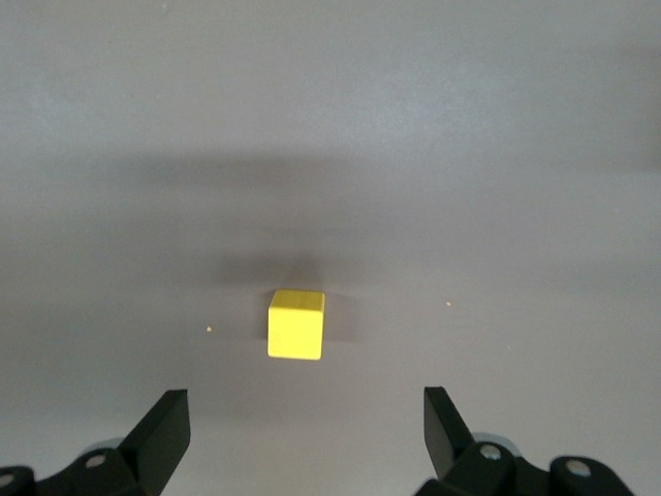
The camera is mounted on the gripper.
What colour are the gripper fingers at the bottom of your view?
The gripper fingers are black.
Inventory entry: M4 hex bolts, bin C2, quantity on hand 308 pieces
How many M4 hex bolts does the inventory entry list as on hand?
308 pieces
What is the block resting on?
A plain grey surface.
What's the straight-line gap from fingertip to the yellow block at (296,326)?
It's 20.1 cm.
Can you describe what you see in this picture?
A single yellow block sits on a plain grey surface, with two black gripper fingers reaching in from the bottom corners.
